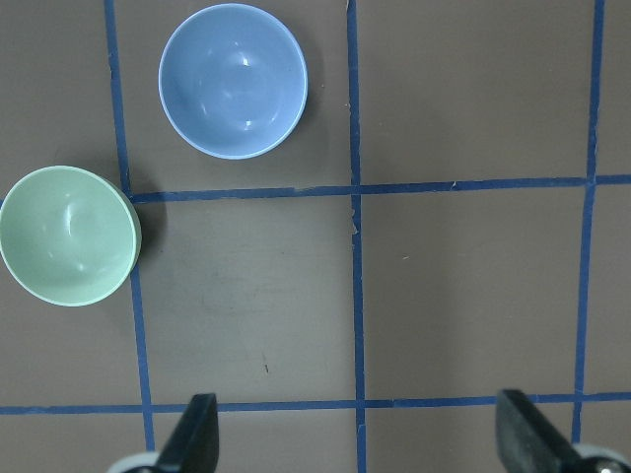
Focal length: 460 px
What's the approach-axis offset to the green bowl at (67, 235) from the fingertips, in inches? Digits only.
12.6
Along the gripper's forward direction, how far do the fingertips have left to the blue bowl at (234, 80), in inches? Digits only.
12.4
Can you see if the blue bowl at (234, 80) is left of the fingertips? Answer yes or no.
yes
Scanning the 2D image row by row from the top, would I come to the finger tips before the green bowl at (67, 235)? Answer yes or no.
no
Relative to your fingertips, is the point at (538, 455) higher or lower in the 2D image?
lower
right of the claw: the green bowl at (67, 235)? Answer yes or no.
no
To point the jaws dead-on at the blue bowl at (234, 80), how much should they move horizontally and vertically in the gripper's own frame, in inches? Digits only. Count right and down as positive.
(-3.9, -7.1)
